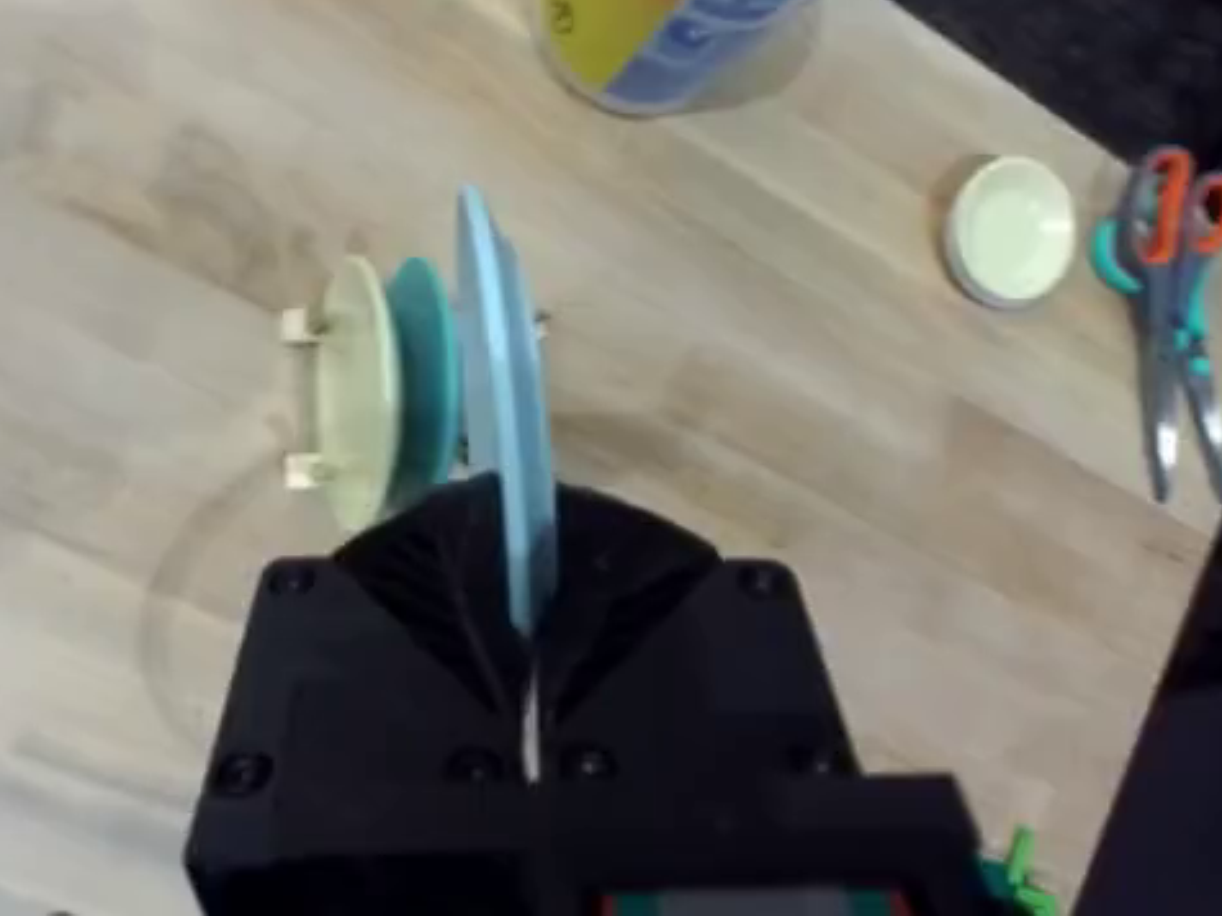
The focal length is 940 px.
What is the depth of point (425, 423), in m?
0.351
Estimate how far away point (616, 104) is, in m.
0.472
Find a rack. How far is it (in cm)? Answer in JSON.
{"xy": [304, 330], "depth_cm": 43.4}
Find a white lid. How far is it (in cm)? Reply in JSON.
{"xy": [1012, 227], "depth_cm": 53.2}
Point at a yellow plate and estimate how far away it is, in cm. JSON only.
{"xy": [361, 400], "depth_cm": 38.6}
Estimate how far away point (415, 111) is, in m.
0.463
